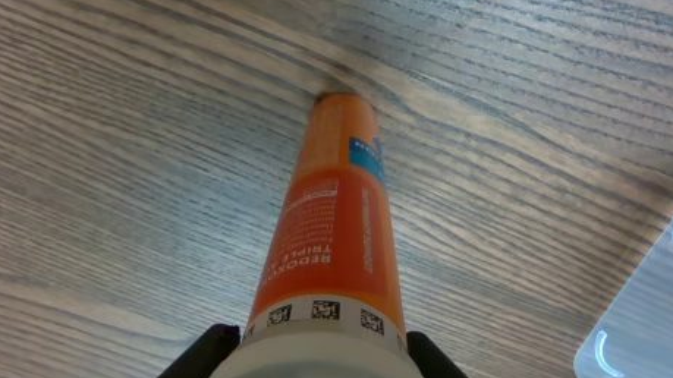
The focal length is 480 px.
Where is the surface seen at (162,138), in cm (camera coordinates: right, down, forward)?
(-7.2, -2.1, 19.3)

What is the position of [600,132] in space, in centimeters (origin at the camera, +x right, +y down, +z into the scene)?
(10.1, -2.2, 18.5)

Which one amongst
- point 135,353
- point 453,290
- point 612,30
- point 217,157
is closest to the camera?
point 612,30

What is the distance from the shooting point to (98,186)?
0.673 feet

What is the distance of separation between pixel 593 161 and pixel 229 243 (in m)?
0.16

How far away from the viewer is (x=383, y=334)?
0.07 meters

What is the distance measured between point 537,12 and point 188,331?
8.34 inches

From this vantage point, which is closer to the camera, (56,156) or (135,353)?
(56,156)

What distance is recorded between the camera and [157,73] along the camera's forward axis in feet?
0.59

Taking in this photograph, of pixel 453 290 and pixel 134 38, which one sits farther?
pixel 453 290

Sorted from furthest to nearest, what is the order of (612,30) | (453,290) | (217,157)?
1. (453,290)
2. (217,157)
3. (612,30)

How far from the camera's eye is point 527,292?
221 millimetres

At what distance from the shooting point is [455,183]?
19.8 centimetres

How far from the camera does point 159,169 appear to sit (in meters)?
0.20

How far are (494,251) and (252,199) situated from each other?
0.11 meters

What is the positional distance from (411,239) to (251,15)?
0.11 meters

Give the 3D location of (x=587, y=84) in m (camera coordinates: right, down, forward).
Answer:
(0.092, -0.039, 0.177)

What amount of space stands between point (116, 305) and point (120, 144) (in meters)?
0.09

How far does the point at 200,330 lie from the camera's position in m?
0.24

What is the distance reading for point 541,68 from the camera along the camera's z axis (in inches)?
6.89

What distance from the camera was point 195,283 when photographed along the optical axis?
22.7cm

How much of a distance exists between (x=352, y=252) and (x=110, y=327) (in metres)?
0.20

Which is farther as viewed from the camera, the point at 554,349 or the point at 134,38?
the point at 554,349
